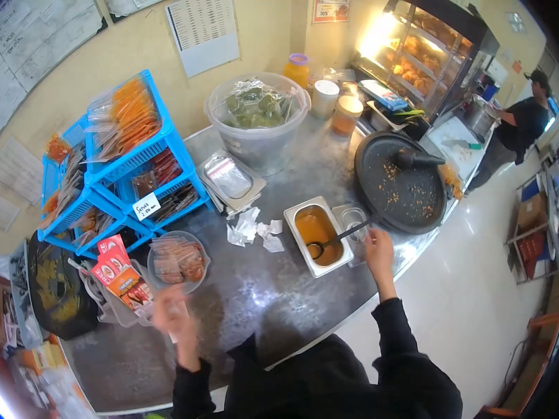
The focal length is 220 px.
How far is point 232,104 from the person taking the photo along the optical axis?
1.704 feet

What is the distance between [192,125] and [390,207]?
0.81m

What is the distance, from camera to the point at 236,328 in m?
0.50

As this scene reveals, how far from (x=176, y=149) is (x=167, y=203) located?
22.1cm

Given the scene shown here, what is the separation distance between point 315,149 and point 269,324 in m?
0.55

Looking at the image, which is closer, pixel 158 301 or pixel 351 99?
pixel 158 301

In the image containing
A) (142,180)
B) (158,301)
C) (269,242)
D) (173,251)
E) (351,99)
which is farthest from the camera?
(351,99)

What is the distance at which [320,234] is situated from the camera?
0.56m

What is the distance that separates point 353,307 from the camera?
0.54m

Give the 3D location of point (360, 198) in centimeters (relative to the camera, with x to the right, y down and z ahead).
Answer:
(25.7, -3.5, 65.1)

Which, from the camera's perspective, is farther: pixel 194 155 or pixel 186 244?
pixel 194 155

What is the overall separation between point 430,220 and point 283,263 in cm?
49.3

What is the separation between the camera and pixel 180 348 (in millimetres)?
295

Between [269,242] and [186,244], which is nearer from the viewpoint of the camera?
[186,244]

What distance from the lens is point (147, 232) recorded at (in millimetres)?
510

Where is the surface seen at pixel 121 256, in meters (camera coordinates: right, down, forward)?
(-0.398, 0.122, 0.431)

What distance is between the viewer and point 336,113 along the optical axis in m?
0.70

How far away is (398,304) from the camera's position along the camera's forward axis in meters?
0.41

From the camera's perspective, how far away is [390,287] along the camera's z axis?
17.13 inches

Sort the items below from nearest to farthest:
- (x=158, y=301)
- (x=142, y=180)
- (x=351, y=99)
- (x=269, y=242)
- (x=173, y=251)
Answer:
(x=158, y=301) < (x=142, y=180) < (x=173, y=251) < (x=269, y=242) < (x=351, y=99)

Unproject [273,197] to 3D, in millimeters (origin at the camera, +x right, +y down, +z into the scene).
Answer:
(-17, -36, 665)

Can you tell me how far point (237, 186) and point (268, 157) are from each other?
0.384 feet

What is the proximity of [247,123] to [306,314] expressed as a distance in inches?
19.92
